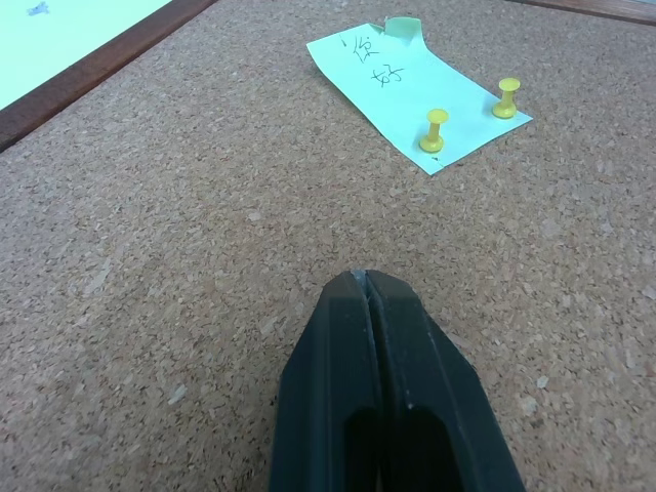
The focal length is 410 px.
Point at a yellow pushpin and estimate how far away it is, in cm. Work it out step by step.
Location: (432, 142)
Edge pixels: (430, 152), (436, 108)
Apparent size = √((436 - 430)² + (152 - 108)²) = 44 px
Real size ≈ 1.4 cm
Depth = focal length × real size / apparent size = 410 × 1.4 / 44 = 13.0 cm
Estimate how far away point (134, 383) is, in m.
0.09
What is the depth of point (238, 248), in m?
0.11
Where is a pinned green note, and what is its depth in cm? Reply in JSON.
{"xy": [383, 69], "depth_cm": 16.4}
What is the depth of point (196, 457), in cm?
8.2
